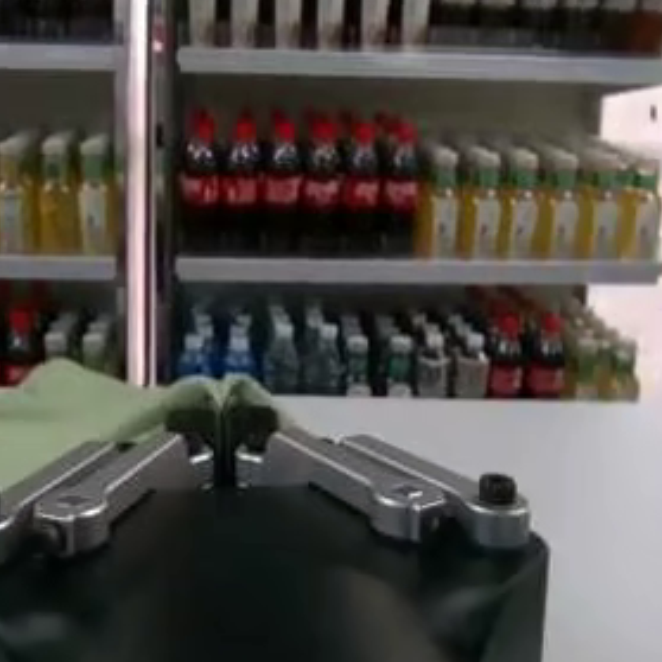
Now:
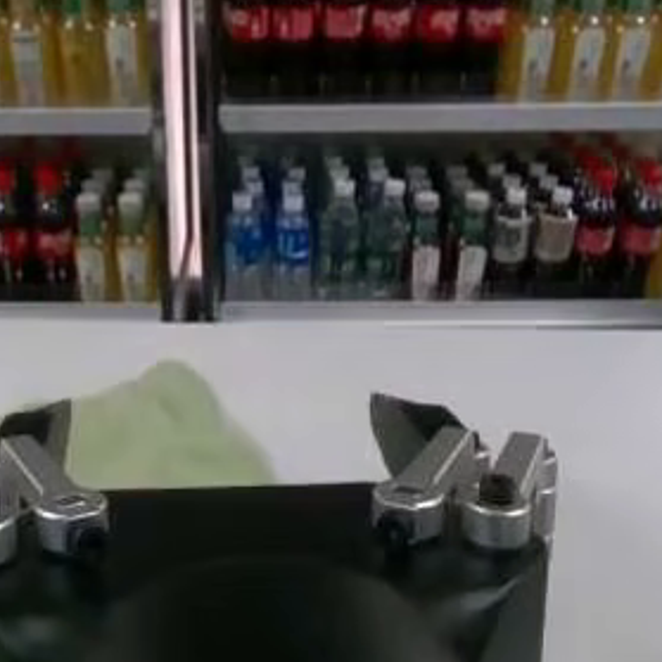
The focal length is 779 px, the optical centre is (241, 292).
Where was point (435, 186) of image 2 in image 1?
[365, 331]
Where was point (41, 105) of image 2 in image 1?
[19, 253]
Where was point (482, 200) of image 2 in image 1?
[406, 343]
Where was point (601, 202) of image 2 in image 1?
[508, 346]
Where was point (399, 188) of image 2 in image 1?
[333, 332]
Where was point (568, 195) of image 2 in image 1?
[480, 340]
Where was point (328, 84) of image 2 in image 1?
[270, 241]
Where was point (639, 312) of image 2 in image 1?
hidden
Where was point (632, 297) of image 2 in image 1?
hidden
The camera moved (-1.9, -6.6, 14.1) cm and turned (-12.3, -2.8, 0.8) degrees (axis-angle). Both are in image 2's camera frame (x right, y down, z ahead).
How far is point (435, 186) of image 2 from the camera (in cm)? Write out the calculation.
In image 1: (365, 331)
Lens distortion: small
With the camera's turn undone = (365, 331) rotated by (12.3, 2.8, -0.8) degrees = (406, 160)
Shift in x = 406 - 435 = -29 px
Pixels from centre = 406 - 241 = 165 px
Depth = (focal length * move right - pixels from centre * move ahead) / shift = (779 * (-1.9) - 165 * 14.1) / (-29) = (-1480.1 - 2326.5) / (-29) = -3806.6 / (-29) = 131.3 cm
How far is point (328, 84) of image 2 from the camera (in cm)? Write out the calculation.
In image 1: (270, 241)
Lens distortion: small
With the camera's turn undone = (270, 241) rotated by (12.3, 2.8, -0.8) degrees = (308, 67)
Shift in x = 308 - 328 = -20 px
Pixels from centre = 308 - 241 = 67 px
Depth = (focal length * move right - pixels from centre * move ahead) / shift = (779 * (-1.9) - 67 * 14.1) / (-20) = (-1480.1 - 944.7) / (-20) = -2424.8 / (-20) = 121.2 cm
